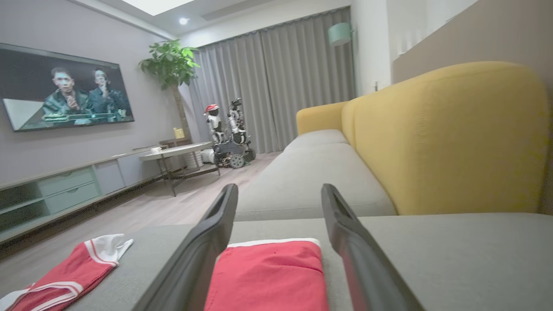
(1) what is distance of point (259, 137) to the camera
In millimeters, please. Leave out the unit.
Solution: 3995
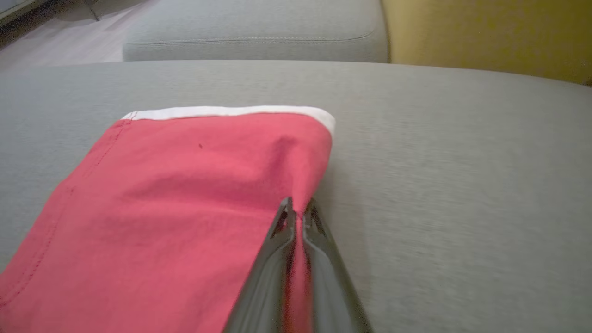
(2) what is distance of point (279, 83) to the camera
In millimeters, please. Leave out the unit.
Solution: 238
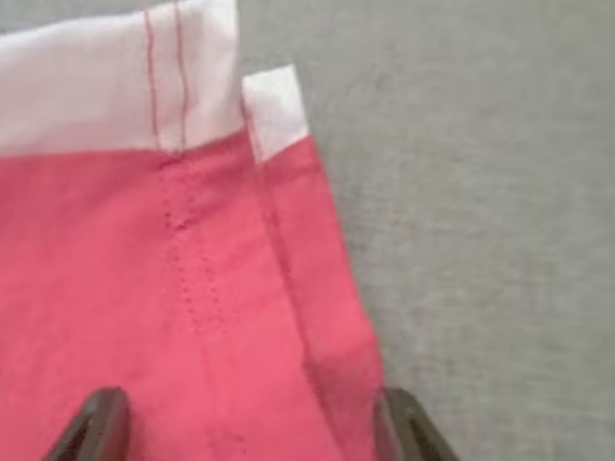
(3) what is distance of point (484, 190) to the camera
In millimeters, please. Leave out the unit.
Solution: 158
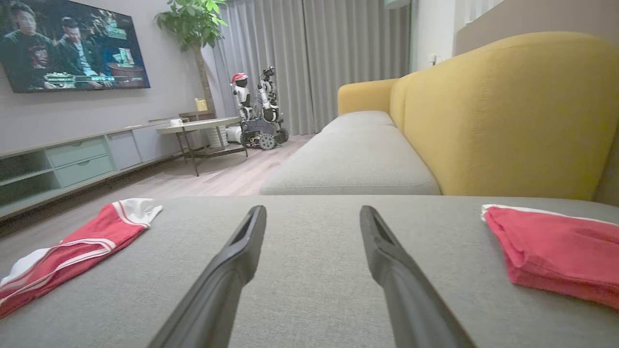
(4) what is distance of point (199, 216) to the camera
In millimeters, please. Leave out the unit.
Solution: 496
